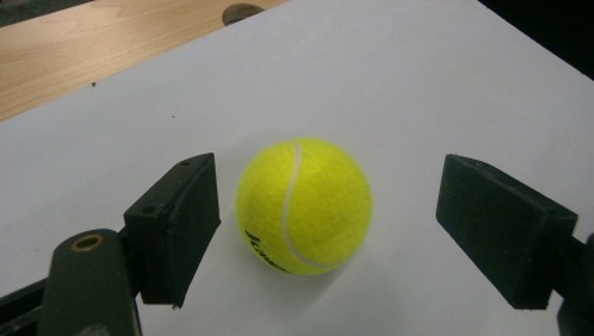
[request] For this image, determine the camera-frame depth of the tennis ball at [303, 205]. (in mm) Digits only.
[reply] 122
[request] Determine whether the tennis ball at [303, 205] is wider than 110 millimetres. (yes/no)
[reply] No
